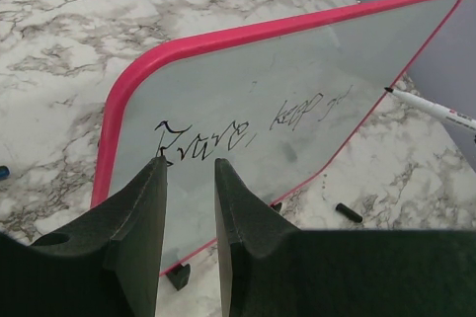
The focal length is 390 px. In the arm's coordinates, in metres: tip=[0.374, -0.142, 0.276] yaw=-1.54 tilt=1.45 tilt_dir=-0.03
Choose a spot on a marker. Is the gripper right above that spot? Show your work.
Marker: pixel (434, 109)
Going straight down, the gripper lands at: (73, 277)
Offset right in the image ≈ 0.193 m
Offset up in the image ≈ 0.090 m
Image right, in the arm's axes = (cos(yaw), sin(yaw)) = (cos(-1.54), sin(-1.54)) = (0.031, -1.000)
Image up, in the arm's axes = (-sin(yaw), cos(yaw)) = (1.000, 0.031)
Move = offset right * image right + offset up * image up = 0.193 * (0.031, -1.000) + 0.090 * (1.000, 0.031) = (0.096, -0.190) m
Goal = tip + move = (0.374, -0.142) + (0.096, -0.190) = (0.470, -0.332) m
Distance to move = sqrt(0.096^2 + (-0.190)^2) = 0.213 m
Lined up (within 0.02 m)? 0.213 >= 0.02, so no
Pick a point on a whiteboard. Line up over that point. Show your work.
Whiteboard: pixel (269, 98)
Going straight down, the gripper lands at: (73, 277)
Offset right in the image ≈ 0.059 m
Offset up in the image ≈ 0.067 m
Image right, in the arm's axes = (cos(yaw), sin(yaw)) = (cos(-1.54), sin(-1.54)) = (0.031, -1.000)
Image up, in the arm's axes = (-sin(yaw), cos(yaw)) = (1.000, 0.031)
Move = offset right * image right + offset up * image up = 0.059 * (0.031, -1.000) + 0.067 * (1.000, 0.031) = (0.069, -0.057) m
Goal = tip + move = (0.374, -0.142) + (0.069, -0.057) = (0.443, -0.199) m
Distance to move = sqrt(0.069^2 + (-0.057)^2) = 0.089 m
Lined up before moving (within 0.02 m)? 0.089 >= 0.02, so no
